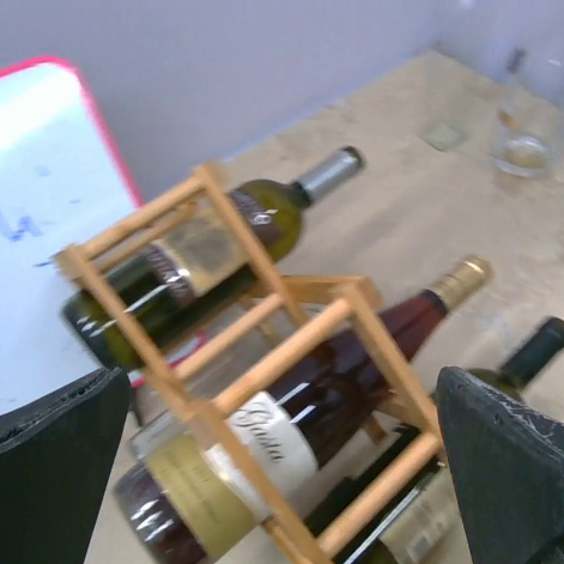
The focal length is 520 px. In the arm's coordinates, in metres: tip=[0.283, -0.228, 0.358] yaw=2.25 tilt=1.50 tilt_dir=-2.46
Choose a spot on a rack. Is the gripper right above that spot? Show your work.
Rack: pixel (319, 329)
Going straight down, the gripper lands at: (321, 534)
Gap right in the picture ~ 0.006 m
Gap up in the picture ~ 0.088 m
Picture right, in the arm's axes = (cos(yaw), sin(yaw)) = (cos(2.25), sin(2.25)) = (-0.628, 0.778)
Picture up, in the arm's axes = (-sin(yaw), cos(yaw)) = (-0.778, -0.628)
Move = gap right * picture right + gap up * picture up = 0.006 * (-0.628, 0.778) + 0.088 * (-0.778, -0.628) = (-0.072, -0.051) m
Target = tip + move = (0.283, -0.228) + (-0.072, -0.051) = (0.211, -0.279) m
Distance to move = sqrt((-0.072)**2 + (-0.051)**2) = 0.088 m
Lined up (within 0.02 m)? 0.088 >= 0.02, so no
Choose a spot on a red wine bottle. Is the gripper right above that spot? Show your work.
Red wine bottle: pixel (271, 443)
Going straight down, the gripper lands at: (321, 534)
Gap right in the picture ~ -0.027 m
Gap up in the picture ~ 0.045 m
Picture right, in the arm's axes = (cos(yaw), sin(yaw)) = (cos(2.25), sin(2.25)) = (-0.628, 0.778)
Picture up, in the arm's axes = (-sin(yaw), cos(yaw)) = (-0.778, -0.628)
Move = gap right * picture right + gap up * picture up = -0.027 * (-0.628, 0.778) + 0.045 * (-0.778, -0.628) = (-0.018, -0.049) m
Target = tip + move = (0.283, -0.228) + (-0.018, -0.049) = (0.265, -0.277) m
Distance to move = sqrt((-0.018)**2 + (-0.049)**2) = 0.052 m
Lined up (within 0.02 m)? 0.052 >= 0.02, so no
